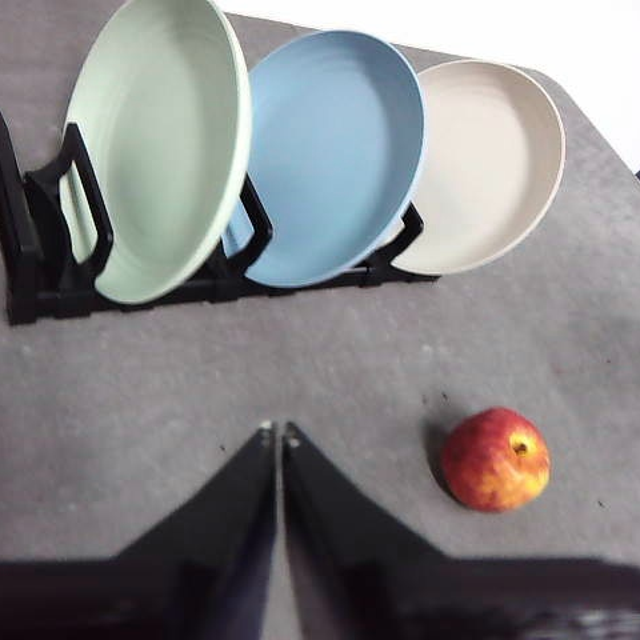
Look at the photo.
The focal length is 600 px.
1. Give me the fingertip distance to the apple @ x=495, y=460. Round it. Spell it out.
thirty-five centimetres
